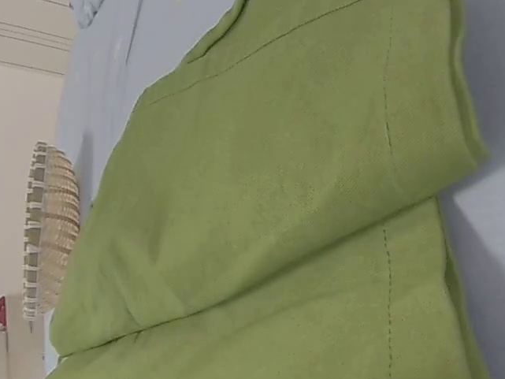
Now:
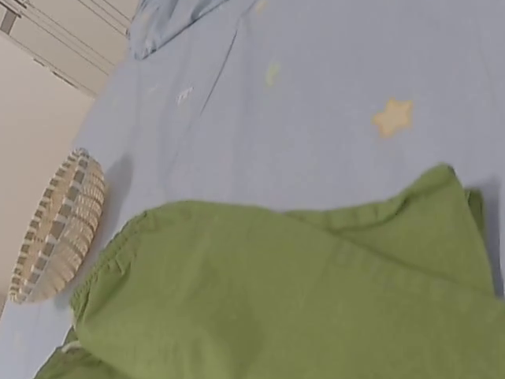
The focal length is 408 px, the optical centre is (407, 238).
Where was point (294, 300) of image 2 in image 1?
[210, 282]
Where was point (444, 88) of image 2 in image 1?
out of view
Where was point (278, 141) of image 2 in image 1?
hidden
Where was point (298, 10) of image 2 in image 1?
out of view
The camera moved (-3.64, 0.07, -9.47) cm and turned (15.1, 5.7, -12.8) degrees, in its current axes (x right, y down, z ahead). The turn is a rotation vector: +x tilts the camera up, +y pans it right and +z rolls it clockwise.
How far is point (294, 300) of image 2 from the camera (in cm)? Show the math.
In image 1: (210, 282)
Lens distortion: too large to triangulate
Depth: about 23.8 cm
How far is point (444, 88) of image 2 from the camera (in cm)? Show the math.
In image 1: out of view, so can't triangulate
Depth: about 28.7 cm
